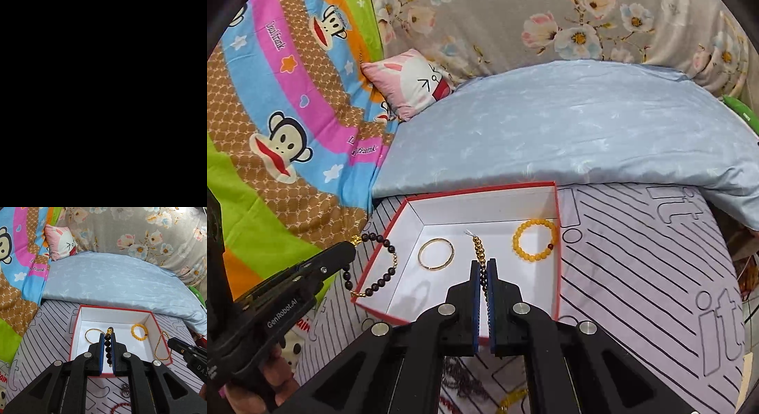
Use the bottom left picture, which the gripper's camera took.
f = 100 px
Looking at the point at <178, 303> and the pink cartoon pillow seen at <61, 243>, the one further back is the pink cartoon pillow seen at <61, 243>.
By my estimate, the point at <112, 283> is 46.1 centimetres from the camera.
The point at <178, 303> lies at a distance from the pink cartoon pillow seen at <61, 243> of about 94.9 centimetres.
